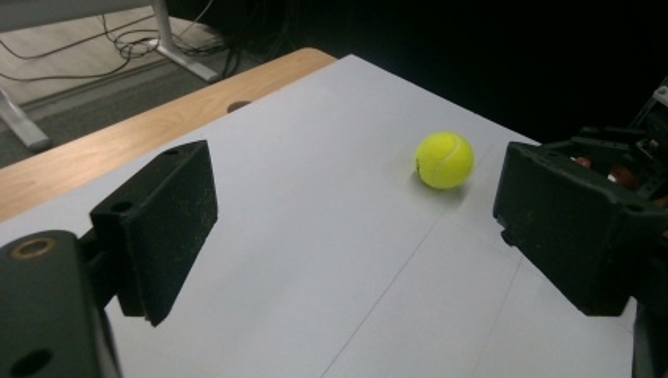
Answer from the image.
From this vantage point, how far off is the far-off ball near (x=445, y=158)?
37.3 centimeters.

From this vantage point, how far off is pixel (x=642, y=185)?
31.0 centimeters.

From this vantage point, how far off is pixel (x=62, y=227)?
30.2 centimeters.

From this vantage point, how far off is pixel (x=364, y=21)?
140.0 centimeters.

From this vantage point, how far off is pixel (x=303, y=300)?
29.1 centimeters.

